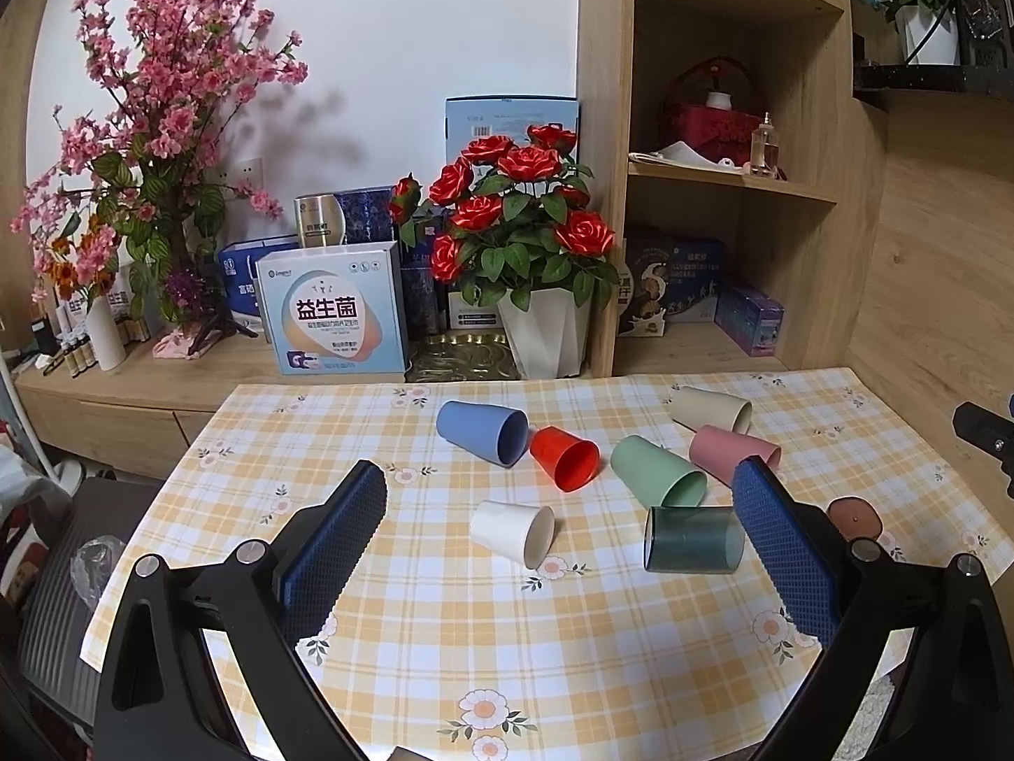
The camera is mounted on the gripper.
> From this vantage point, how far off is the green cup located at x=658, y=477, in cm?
42.4 cm.
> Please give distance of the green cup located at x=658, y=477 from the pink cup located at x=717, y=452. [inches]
4.1 in.
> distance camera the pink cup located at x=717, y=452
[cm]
47.9 cm.
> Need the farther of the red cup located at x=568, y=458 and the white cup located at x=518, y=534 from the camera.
The red cup.
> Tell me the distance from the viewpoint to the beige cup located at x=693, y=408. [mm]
568 mm.
